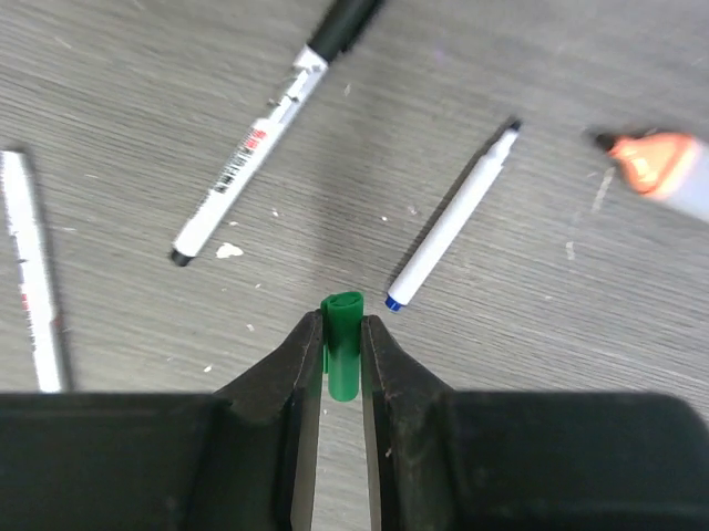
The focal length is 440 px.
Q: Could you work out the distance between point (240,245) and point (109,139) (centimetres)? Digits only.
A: 7
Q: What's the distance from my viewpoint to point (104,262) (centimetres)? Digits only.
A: 19
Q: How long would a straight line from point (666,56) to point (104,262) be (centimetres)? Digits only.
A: 23
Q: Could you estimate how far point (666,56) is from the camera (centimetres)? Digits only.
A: 15
